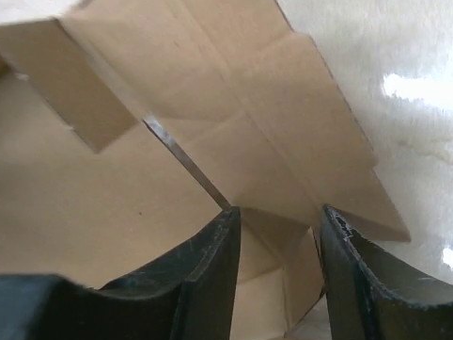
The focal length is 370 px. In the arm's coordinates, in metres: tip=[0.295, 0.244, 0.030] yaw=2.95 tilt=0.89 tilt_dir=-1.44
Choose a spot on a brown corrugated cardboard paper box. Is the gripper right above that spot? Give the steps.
Brown corrugated cardboard paper box: at (183, 38)
Where the gripper would land: (278, 215)
Offset right in the image ≈ -0.015 m
Offset up in the image ≈ 0.060 m
Image right, in the arm's axes = (cos(yaw), sin(yaw)) = (cos(2.95), sin(2.95)) = (-0.982, 0.190)
Image up, in the arm's axes = (-sin(yaw), cos(yaw)) = (-0.190, -0.982)
Move = offset right * image right + offset up * image up = -0.015 * (-0.982, 0.190) + 0.060 * (-0.190, -0.982) = (0.003, -0.062) m
Goal = tip + move = (0.295, 0.244) + (0.003, -0.062) = (0.298, 0.182) m
Length of the move = sqrt(0.003^2 + (-0.062)^2) = 0.062 m
Lined up (within 0.02 m)? 0.062 >= 0.02, so no
